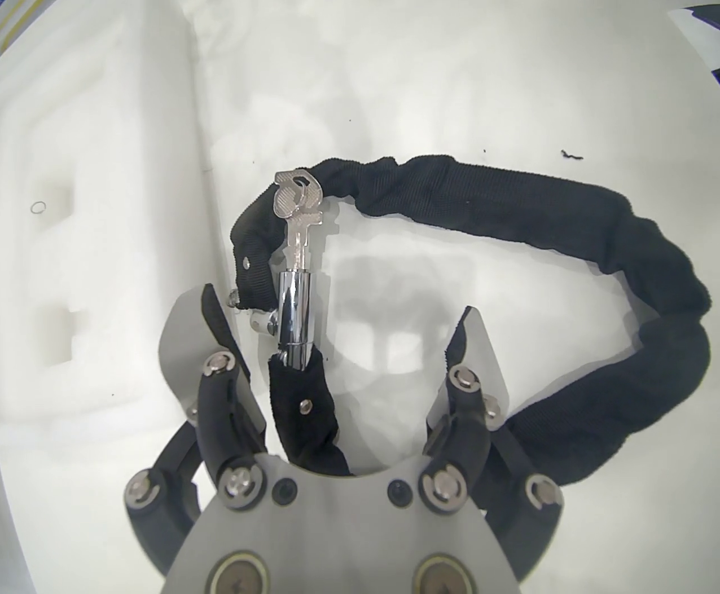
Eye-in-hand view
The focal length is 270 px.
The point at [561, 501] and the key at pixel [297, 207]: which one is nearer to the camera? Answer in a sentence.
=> Looking at the point at [561, 501] and the key at pixel [297, 207], what sits nearer the lens is the point at [561, 501].
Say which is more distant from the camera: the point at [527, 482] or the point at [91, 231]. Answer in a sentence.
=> From the camera's viewpoint, the farther of the point at [527, 482] and the point at [91, 231] is the point at [91, 231].
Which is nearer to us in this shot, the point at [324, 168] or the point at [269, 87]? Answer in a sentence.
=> Of the point at [269, 87] and the point at [324, 168], the one nearer the lens is the point at [324, 168].
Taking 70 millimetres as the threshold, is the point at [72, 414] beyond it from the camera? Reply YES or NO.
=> YES.
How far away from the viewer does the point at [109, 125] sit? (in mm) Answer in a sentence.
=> As far as I can tell, the point at [109, 125] is 150 millimetres from the camera.
